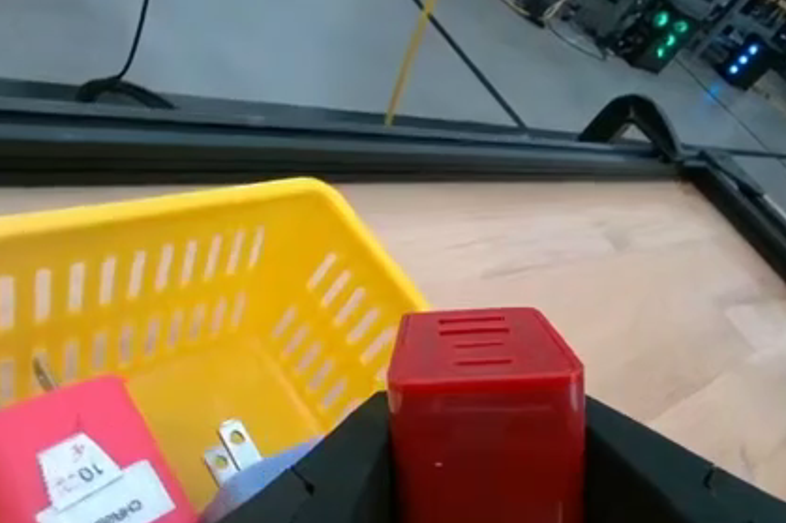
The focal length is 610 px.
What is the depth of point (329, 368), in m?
0.184
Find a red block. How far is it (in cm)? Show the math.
Location: (484, 422)
Edges: (396, 472), (584, 472)
Size in pixels = 584 - 396 = 188 px
True size ≈ 2.6 cm
Distance = focal length * true size / size in pixels = 610 * 2.6 / 188 = 8.4 cm
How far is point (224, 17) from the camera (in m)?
1.956
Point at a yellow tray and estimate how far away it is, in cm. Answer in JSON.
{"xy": [42, 270], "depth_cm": 13.3}
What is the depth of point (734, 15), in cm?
505.8
